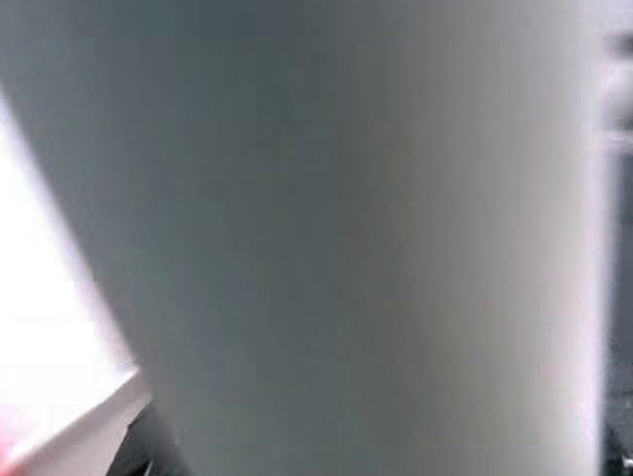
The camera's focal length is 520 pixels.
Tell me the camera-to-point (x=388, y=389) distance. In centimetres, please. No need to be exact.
That's 4cm.
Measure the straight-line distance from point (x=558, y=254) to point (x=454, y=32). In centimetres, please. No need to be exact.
I get 2cm.
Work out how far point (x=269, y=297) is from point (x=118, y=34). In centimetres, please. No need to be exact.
~2cm
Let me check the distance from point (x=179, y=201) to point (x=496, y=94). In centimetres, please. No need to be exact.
2cm or so.
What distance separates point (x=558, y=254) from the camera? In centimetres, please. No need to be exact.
It's 4cm away.
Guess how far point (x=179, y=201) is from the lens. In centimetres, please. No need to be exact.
About 4cm.
